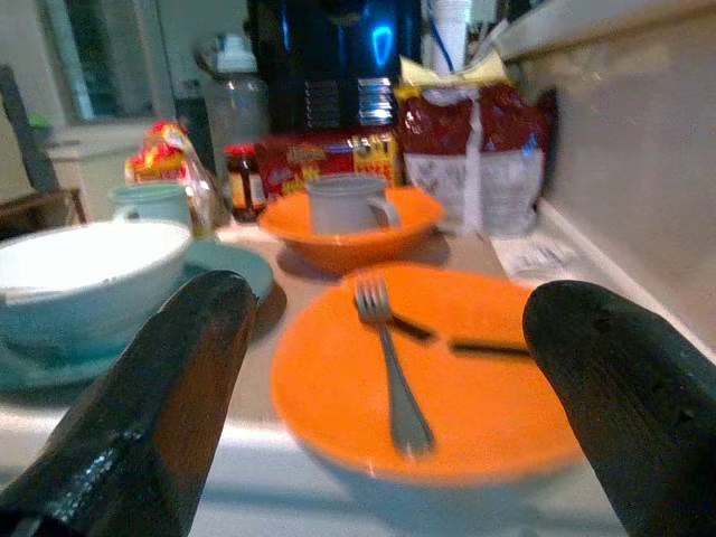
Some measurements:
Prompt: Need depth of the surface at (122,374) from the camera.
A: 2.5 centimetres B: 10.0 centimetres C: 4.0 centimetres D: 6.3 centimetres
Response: D

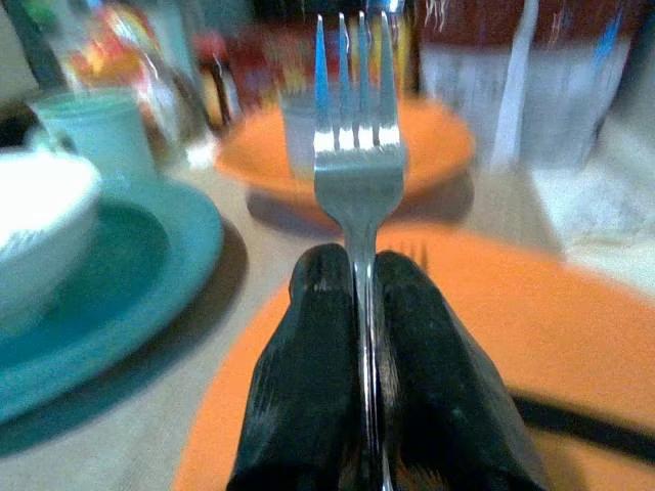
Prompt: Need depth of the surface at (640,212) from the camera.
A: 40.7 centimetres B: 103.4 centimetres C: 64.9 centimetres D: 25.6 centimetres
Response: D

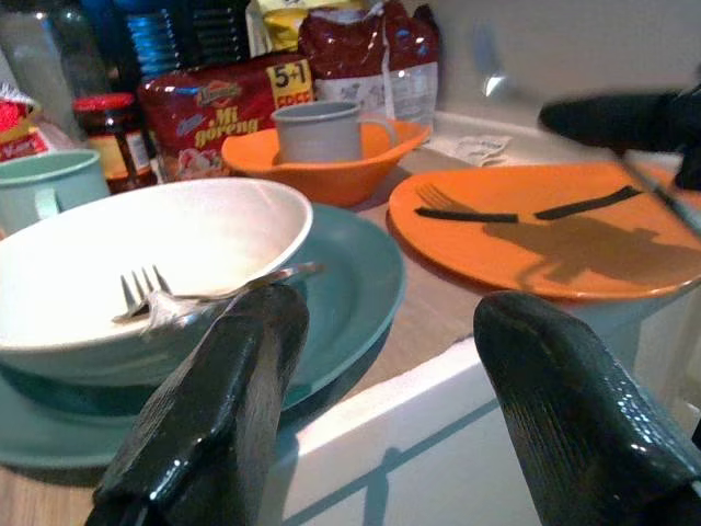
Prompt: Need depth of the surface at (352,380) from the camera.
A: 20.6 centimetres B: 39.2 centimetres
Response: A

